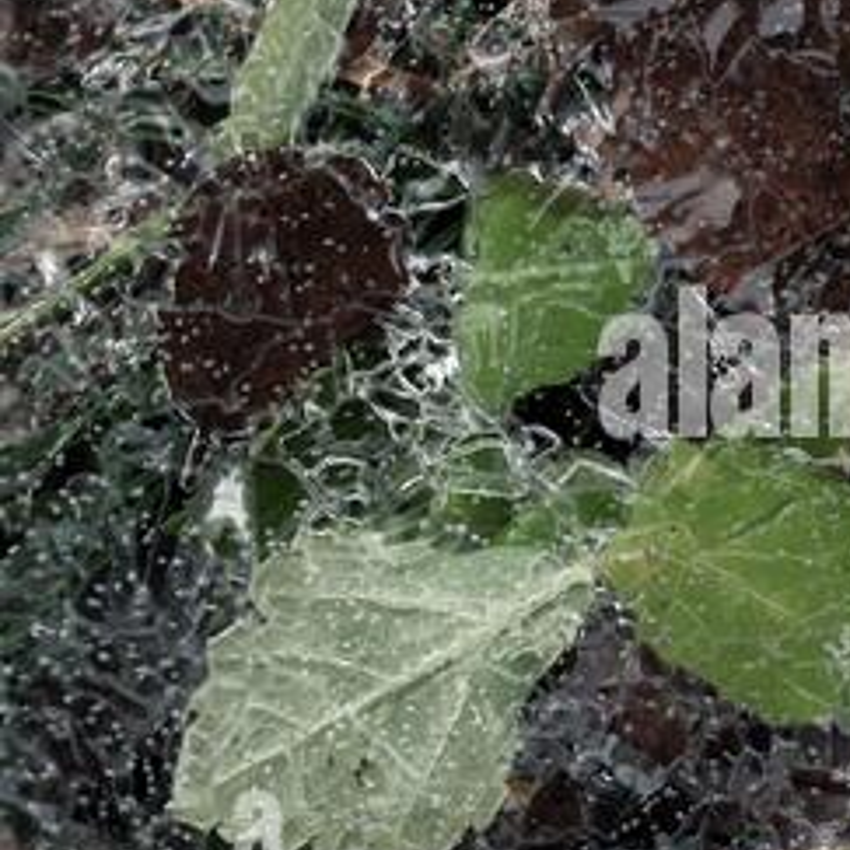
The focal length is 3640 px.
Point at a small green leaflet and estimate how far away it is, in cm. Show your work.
Location: (376, 694)
Edge pixels: (176, 816), (585, 564)
Apparent size = sqrt((585 - 176)^2 + (816 - 564)^2) = 480 px
Actual size: about 5.3 cm
Distance = focal length * actual size / apparent size = 3640 * 5.3 / 480 = 40.2 cm
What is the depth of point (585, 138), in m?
0.409
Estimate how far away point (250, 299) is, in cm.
40.4
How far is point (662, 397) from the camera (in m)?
0.408
